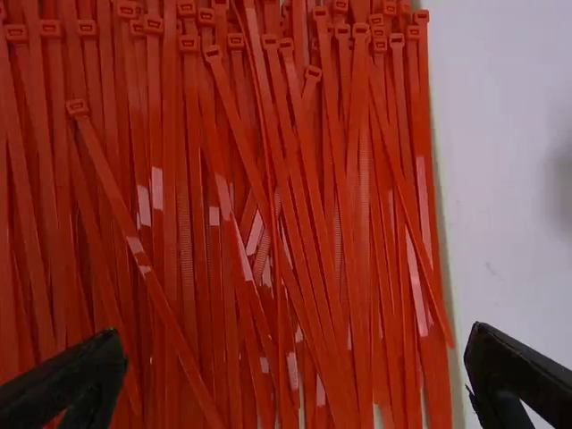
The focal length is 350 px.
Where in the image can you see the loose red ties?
[223,179]

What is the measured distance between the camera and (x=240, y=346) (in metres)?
0.183

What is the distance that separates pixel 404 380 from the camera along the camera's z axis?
8.03 inches

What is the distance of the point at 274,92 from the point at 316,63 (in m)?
0.034

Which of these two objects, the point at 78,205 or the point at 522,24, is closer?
the point at 78,205

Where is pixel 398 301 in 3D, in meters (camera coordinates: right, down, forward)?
(0.062, 0.049, 0.206)

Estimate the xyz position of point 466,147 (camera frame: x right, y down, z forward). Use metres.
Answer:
(0.118, -0.048, 0.236)

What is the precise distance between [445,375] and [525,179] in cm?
14.8

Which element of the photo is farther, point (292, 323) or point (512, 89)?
point (512, 89)

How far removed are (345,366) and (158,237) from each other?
123 mm

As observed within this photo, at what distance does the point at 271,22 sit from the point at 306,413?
22.0 cm

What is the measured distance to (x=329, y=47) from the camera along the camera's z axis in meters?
0.203

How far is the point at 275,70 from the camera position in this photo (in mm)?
195

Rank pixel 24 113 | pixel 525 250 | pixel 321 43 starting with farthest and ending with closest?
pixel 525 250
pixel 321 43
pixel 24 113

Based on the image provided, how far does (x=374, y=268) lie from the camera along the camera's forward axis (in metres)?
0.206

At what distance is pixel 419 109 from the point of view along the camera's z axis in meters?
0.216

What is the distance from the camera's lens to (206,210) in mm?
186

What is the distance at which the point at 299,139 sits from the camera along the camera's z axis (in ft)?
0.646
